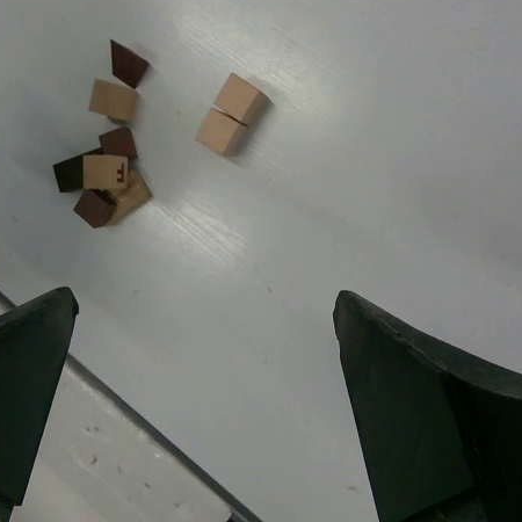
Input: If I tell the robot to shift its gripper leftward in the camera frame, will that help it reach the tan block at (115,101)?
Output: yes
Input: Suppose a toy car drives from the tan block at (115,101) straight to the photo's right side. Does it have to cross the middle of the photo?
Output: yes
Input: In the camera's view, which way, left or right, should the dark brown block at (129,66) be pushed to move it toward the gripper?
Output: right
Input: Relative to the dark brown block at (129,66), is the camera's pointing error a rightward one?
Output: yes
